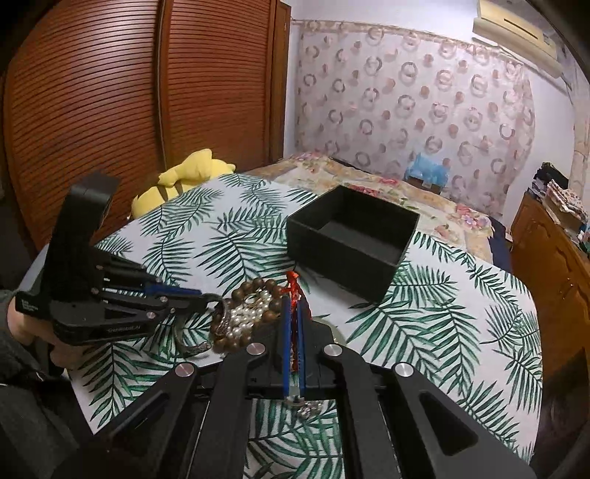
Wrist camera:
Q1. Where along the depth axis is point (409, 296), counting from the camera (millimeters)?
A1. 235 millimeters

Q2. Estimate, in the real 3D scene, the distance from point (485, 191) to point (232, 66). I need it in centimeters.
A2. 209.4 centimeters

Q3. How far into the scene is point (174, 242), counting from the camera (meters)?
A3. 0.301 meters

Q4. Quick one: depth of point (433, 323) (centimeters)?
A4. 20.4 centimeters

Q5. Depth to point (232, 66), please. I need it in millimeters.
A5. 853 millimeters

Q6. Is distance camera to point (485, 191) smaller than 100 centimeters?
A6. no

